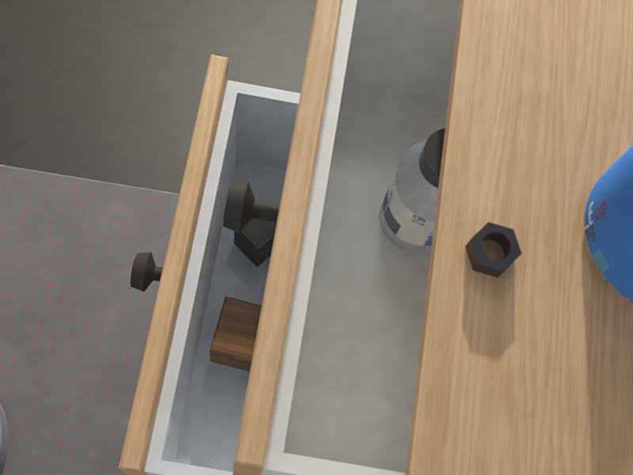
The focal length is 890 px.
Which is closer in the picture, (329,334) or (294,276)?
(294,276)

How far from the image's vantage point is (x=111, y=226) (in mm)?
873

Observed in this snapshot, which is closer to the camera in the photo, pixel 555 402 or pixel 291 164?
pixel 555 402

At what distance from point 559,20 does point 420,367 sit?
0.597 feet

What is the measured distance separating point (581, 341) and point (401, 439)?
16.4cm

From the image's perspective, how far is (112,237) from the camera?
869mm

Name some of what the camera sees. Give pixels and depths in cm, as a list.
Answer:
- block (236, 334): 63.4 cm
- nut (500, 237): 37.7 cm

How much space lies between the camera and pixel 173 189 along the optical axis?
1.67 meters

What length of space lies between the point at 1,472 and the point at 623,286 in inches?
24.02

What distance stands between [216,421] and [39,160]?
1134 millimetres

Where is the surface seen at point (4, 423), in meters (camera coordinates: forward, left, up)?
(0.787, 0.276, -0.164)

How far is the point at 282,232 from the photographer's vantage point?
1.270 ft

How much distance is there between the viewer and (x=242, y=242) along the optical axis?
2.216 feet

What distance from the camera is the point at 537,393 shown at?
1.189 ft

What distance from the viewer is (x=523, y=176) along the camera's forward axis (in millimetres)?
394

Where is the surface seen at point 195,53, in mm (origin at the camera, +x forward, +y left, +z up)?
(1763, 239, 364)

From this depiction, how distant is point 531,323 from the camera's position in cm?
37.2

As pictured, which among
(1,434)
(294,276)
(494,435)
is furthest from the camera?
(1,434)
